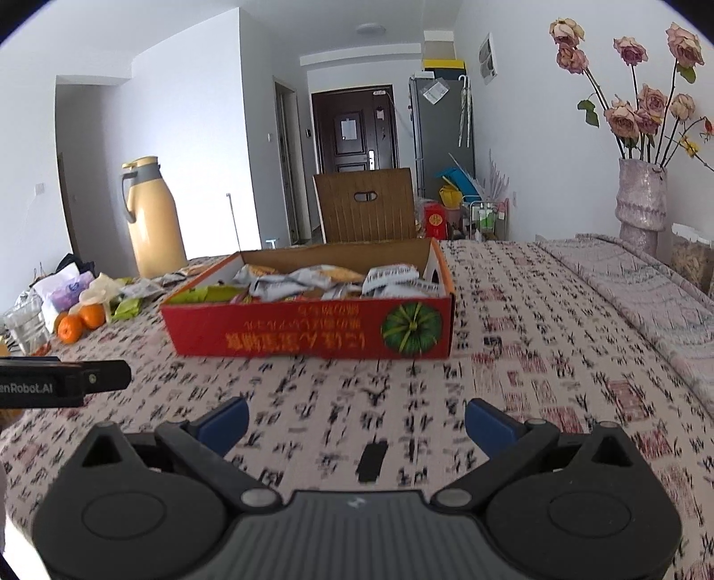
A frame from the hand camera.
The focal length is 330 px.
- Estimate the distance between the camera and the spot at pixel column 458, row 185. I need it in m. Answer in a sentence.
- The depth of the spot at pixel column 458, row 185 is 2.51 metres.
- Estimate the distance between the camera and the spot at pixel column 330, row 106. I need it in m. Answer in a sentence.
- The depth of the spot at pixel column 330, row 106 is 4.06 metres.
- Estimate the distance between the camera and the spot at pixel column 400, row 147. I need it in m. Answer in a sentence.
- The depth of the spot at pixel column 400, row 147 is 4.24 metres.
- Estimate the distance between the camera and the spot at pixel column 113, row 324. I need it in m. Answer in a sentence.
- The depth of the spot at pixel column 113, row 324 is 0.49 metres.
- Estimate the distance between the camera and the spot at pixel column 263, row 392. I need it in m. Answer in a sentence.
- The depth of the spot at pixel column 263, row 392 is 0.30 metres.
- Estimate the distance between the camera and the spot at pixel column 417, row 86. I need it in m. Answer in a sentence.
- The depth of the spot at pixel column 417, row 86 is 2.45 metres.
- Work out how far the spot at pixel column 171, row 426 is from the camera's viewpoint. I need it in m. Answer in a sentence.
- The depth of the spot at pixel column 171, row 426 is 0.08 metres.
